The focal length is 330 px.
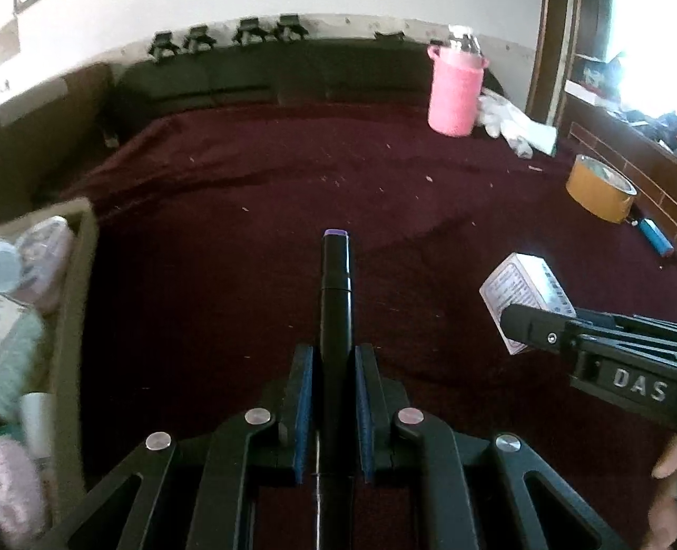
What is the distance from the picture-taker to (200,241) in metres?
0.24

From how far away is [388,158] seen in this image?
1.216 ft

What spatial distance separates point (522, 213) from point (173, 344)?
1.110 ft

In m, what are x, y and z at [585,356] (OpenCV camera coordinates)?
(0.083, 0.027, 0.083)

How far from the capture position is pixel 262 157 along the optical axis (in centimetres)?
36.1

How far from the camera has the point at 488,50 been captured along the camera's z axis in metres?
1.26

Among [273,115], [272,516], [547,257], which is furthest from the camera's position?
[273,115]

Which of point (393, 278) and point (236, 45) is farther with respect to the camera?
point (236, 45)

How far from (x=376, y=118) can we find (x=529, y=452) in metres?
0.53

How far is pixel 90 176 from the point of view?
33.2cm

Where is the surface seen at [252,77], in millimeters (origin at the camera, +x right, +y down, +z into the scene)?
(-354, -824, 1134)

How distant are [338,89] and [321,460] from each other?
138.8 cm

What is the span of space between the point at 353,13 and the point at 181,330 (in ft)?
5.19

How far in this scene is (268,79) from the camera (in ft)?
3.76

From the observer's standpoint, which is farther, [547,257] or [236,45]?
[236,45]

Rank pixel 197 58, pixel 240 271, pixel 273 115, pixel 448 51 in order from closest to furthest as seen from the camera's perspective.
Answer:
pixel 240 271
pixel 448 51
pixel 273 115
pixel 197 58

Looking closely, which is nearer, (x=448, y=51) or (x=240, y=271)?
(x=240, y=271)

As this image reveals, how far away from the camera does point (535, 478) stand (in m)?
0.05

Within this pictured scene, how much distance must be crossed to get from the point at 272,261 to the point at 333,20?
4.907 feet

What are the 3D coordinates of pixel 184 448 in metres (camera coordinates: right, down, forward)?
(-0.039, 0.044, 0.067)

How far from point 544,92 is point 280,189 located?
1604 millimetres

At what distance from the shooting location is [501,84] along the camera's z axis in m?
1.38

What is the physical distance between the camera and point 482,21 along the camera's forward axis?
3.775 ft
